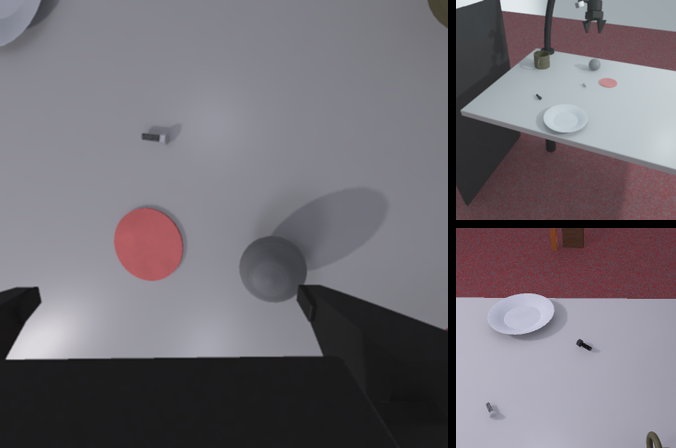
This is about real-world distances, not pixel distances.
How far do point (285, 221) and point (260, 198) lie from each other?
0.119 ft

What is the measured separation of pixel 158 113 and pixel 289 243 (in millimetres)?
203

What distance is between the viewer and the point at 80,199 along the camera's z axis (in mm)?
383

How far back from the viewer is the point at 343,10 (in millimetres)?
289

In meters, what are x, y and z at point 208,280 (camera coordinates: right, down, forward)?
(-0.019, 0.068, 0.367)

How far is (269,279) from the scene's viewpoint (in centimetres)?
28.1

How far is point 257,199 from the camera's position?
337 mm

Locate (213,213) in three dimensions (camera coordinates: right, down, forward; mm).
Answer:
(-13, -12, 350)

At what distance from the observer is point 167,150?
34.7 centimetres

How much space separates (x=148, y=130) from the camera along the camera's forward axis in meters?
0.347

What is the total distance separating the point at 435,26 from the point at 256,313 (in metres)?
0.323

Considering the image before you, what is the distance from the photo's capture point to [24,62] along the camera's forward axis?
0.363m

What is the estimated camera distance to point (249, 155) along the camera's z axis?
1.082ft

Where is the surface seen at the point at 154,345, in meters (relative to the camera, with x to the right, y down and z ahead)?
(-0.093, 0.164, 0.401)

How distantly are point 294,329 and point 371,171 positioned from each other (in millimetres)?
190

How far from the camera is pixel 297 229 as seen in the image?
334 millimetres
